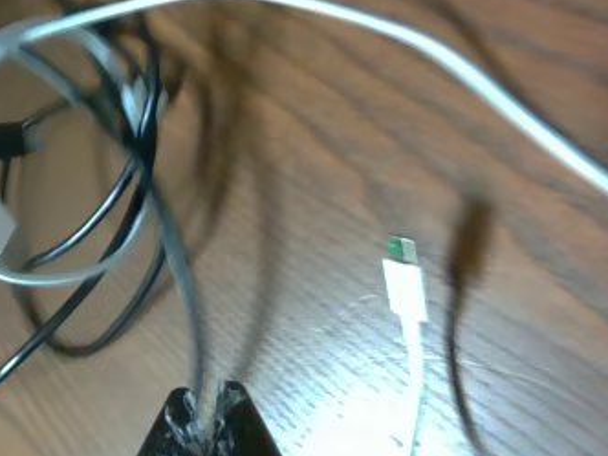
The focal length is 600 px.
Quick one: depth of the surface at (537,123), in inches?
6.7 in
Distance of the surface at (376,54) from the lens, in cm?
19.3 cm
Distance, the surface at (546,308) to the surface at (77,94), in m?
0.209 m
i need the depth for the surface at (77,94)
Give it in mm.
263 mm
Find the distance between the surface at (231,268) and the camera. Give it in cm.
21.9 cm
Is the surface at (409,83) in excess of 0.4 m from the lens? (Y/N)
N
